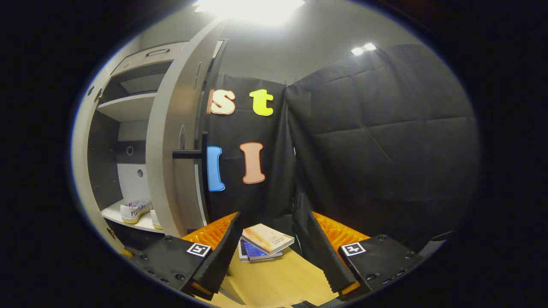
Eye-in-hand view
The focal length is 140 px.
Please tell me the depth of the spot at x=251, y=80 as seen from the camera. Along the camera's viewing axis, the spot at x=251, y=80 is 104.1 cm out.
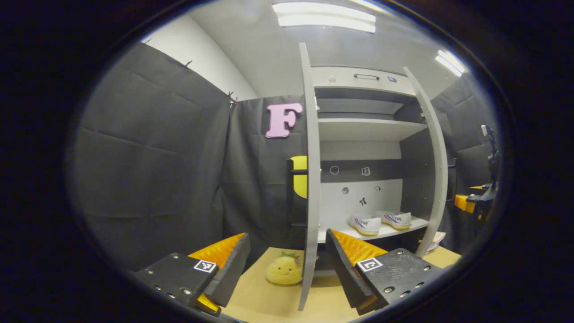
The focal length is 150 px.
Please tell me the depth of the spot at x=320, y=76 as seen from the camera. Along the camera's viewing axis, the spot at x=320, y=76 is 48.9 cm out.
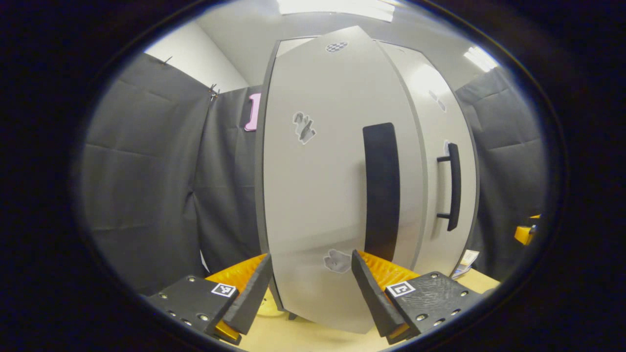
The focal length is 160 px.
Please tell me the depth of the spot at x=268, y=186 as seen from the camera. Along the camera's viewing axis, the spot at x=268, y=186 is 28.1 cm out.
